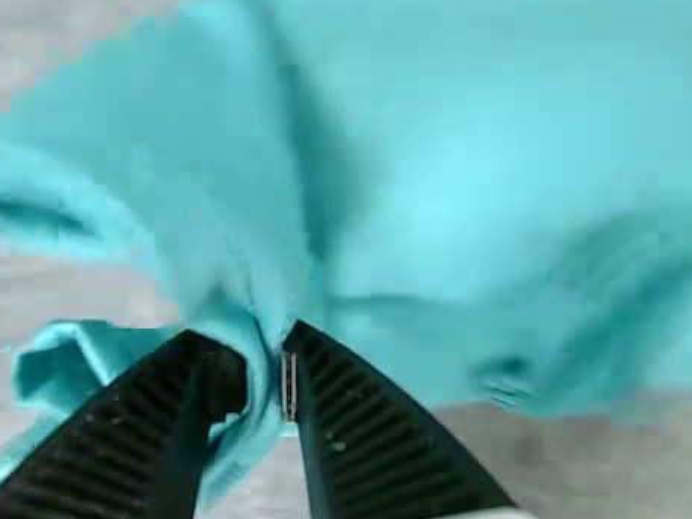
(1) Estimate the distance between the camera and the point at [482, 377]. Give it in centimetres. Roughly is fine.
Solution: Roughly 22 cm from the viewpoint.
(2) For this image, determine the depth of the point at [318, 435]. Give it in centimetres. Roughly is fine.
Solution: About 10 cm from the camera.
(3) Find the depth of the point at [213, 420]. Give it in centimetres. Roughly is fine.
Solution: Looks like 12 cm.
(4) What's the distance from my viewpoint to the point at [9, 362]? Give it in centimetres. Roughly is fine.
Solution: It's about 22 cm away.
